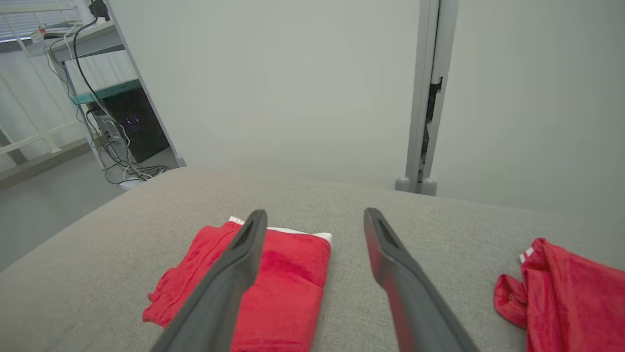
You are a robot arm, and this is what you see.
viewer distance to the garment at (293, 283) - 0.241 metres.
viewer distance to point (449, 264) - 0.278 metres.
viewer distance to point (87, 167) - 1.699 metres.
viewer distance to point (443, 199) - 0.413 metres.
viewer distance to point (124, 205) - 0.509 metres.
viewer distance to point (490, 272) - 0.264 metres.
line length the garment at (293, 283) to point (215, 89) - 0.787 metres.
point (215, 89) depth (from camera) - 0.811 metres.
